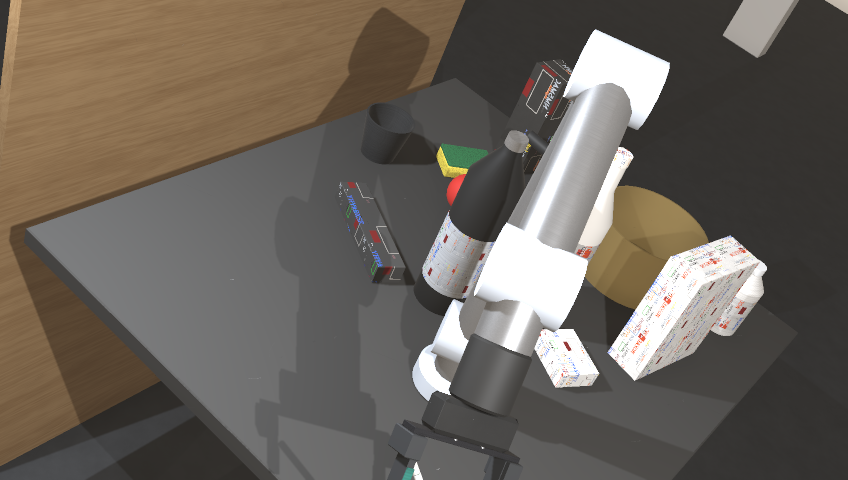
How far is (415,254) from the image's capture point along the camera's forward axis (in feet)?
5.440

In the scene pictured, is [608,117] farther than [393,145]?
No

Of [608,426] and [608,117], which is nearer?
[608,117]

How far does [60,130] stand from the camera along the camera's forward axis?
1.419 metres

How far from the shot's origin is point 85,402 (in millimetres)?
1943

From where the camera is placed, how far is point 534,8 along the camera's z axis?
13.866 ft

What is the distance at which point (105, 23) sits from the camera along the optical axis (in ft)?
4.447

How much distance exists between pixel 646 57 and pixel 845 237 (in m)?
2.883

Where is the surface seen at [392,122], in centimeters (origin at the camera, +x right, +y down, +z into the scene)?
(-5.6, -20.9, 183.9)

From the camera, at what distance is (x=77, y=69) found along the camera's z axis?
1370 mm

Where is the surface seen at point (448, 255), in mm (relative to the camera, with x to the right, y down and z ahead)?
(36, 23, 1505)

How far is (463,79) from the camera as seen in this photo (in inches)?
139.99

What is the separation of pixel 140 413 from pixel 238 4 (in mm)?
903

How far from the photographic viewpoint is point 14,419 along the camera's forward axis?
1792mm

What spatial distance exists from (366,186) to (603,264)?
1.371 feet

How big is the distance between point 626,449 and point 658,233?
0.514 meters

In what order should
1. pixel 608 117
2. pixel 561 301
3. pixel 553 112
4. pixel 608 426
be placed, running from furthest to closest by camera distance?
pixel 553 112 → pixel 608 426 → pixel 608 117 → pixel 561 301
